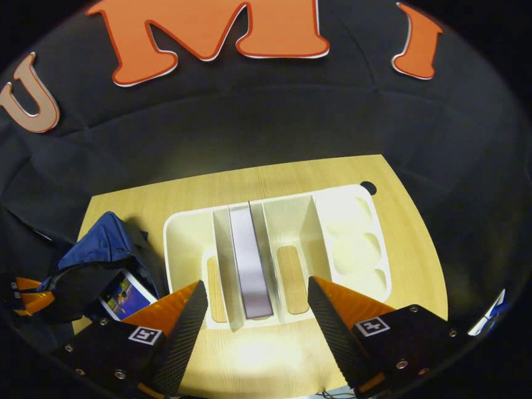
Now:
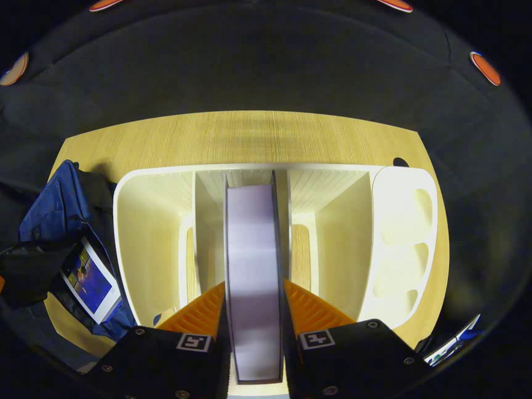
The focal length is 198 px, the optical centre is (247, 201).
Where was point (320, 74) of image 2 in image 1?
[281, 134]
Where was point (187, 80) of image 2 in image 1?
[193, 151]
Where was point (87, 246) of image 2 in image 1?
[128, 275]
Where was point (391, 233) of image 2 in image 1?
[341, 228]
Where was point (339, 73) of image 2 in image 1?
[294, 129]
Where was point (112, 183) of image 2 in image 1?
[143, 231]
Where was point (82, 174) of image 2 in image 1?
[122, 222]
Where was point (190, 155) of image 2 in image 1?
[203, 203]
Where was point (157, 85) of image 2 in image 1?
[172, 156]
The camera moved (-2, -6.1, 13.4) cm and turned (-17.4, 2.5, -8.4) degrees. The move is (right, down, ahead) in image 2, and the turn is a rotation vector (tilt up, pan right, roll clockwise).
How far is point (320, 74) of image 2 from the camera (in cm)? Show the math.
Same point in image 1: (281, 134)
Lens distortion: too large to triangulate
Depth by eye ~ 24.8 cm
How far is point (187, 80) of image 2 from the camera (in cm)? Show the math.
Same point in image 1: (193, 151)
Lens distortion: too large to triangulate
Depth by eye ~ 28.2 cm
